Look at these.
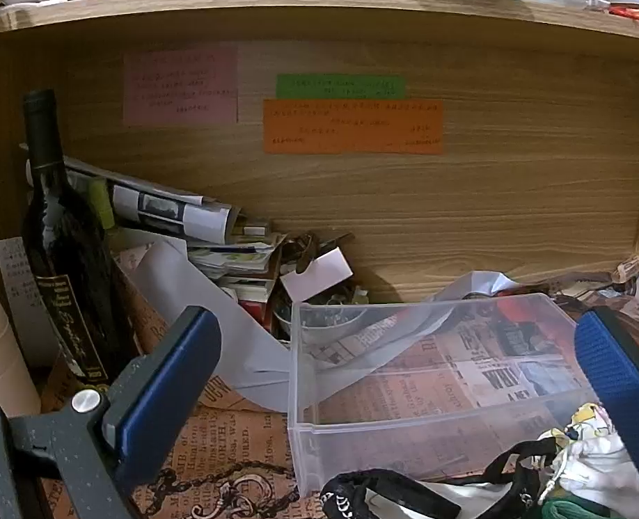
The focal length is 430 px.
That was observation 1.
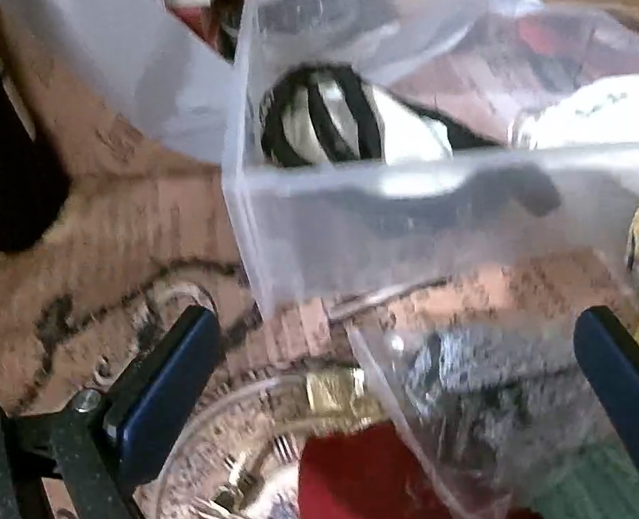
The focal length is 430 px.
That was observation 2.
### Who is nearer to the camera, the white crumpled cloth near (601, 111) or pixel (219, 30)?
The white crumpled cloth near (601, 111)

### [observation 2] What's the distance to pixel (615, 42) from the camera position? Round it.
About 22 cm

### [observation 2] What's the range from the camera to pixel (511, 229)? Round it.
About 16 cm

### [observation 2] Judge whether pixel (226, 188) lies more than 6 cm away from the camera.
Yes

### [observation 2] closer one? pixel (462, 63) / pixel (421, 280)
Pixel (421, 280)

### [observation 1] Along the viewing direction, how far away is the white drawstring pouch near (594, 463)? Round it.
About 21 cm

